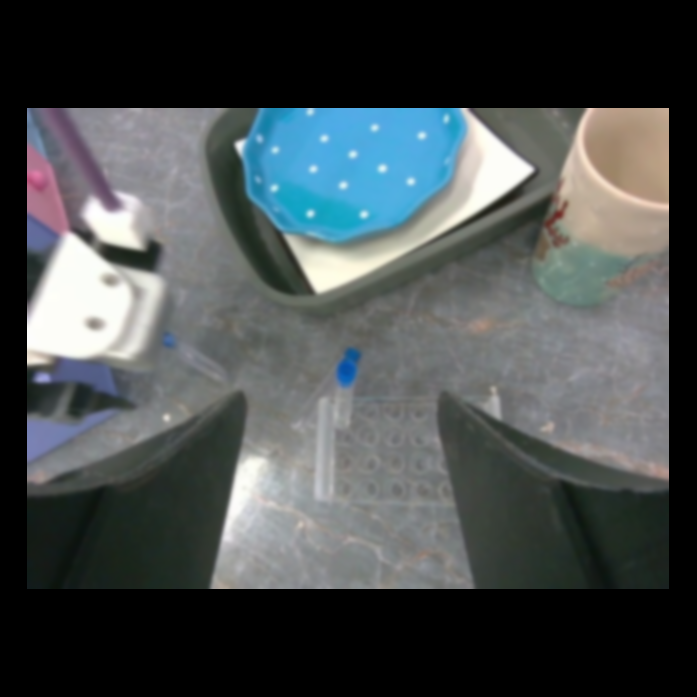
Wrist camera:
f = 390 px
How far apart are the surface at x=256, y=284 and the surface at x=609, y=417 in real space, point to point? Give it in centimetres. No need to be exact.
29

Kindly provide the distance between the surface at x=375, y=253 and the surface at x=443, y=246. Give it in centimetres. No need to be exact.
6

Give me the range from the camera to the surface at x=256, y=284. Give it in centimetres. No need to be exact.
31

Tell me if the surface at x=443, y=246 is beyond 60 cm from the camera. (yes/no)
no

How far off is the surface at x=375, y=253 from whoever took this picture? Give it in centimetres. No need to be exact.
33

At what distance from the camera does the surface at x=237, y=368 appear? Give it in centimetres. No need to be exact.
36

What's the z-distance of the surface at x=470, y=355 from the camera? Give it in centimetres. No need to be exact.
33

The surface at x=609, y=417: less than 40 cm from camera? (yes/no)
yes

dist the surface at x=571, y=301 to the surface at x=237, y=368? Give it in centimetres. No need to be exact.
29

